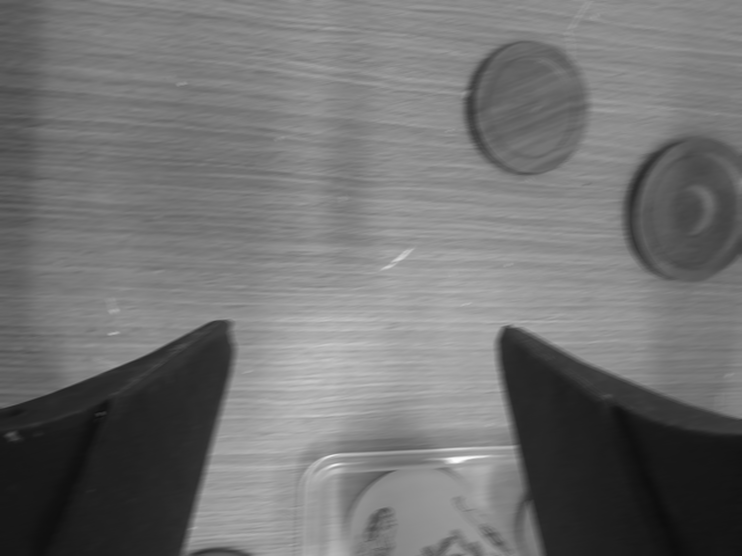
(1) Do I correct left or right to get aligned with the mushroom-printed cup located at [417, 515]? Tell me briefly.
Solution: That's right.
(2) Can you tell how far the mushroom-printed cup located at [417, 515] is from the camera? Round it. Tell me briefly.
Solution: That's 28 cm.
